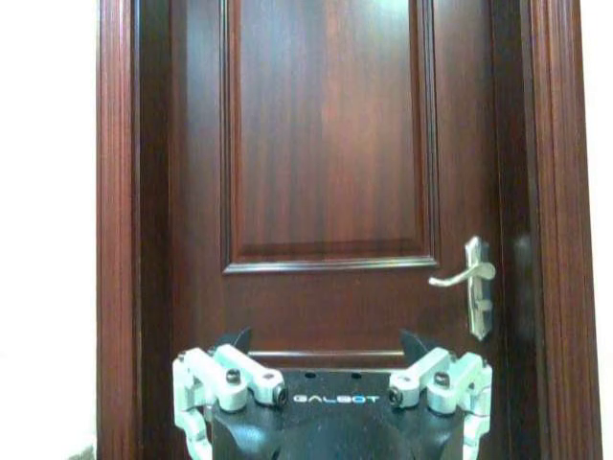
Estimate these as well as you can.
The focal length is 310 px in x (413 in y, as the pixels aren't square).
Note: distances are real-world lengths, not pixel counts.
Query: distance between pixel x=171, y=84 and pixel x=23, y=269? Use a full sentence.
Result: From pixel x=171, y=84 to pixel x=23, y=269 it is 41.9 centimetres.
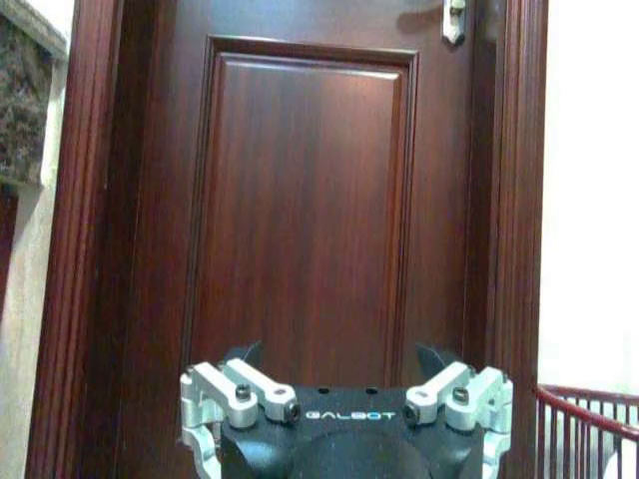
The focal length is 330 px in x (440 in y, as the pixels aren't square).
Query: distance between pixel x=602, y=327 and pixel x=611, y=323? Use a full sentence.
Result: From pixel x=602, y=327 to pixel x=611, y=323 it is 1.6 centimetres.
